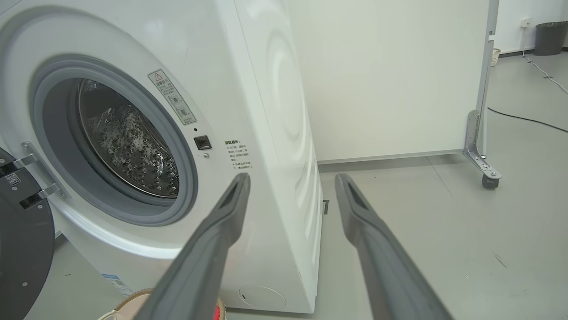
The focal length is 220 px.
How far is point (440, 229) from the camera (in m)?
0.620
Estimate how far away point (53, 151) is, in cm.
38.4
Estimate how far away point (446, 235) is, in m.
0.598
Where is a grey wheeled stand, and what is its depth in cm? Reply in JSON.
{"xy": [491, 176], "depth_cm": 67.4}
